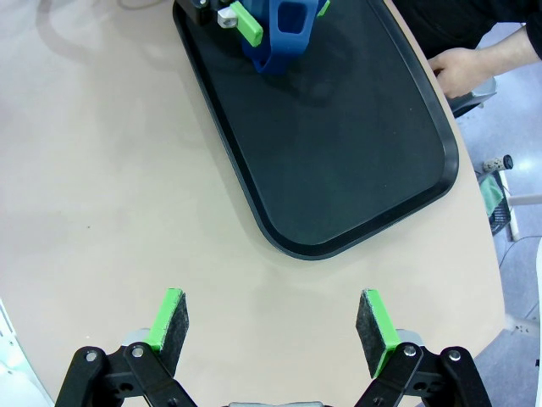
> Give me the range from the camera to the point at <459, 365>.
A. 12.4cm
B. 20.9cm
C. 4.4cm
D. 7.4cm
D
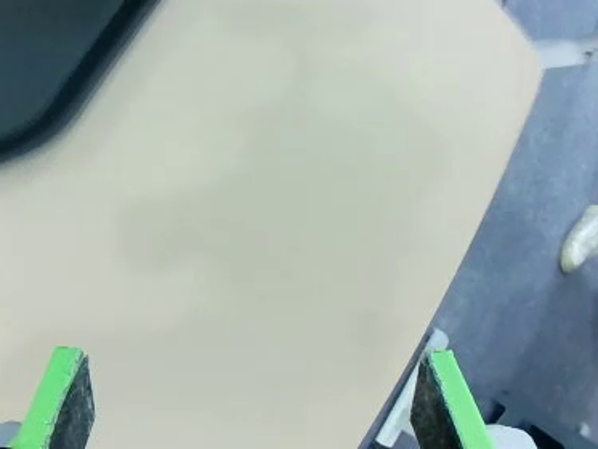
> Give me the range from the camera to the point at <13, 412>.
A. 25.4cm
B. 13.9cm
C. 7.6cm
A
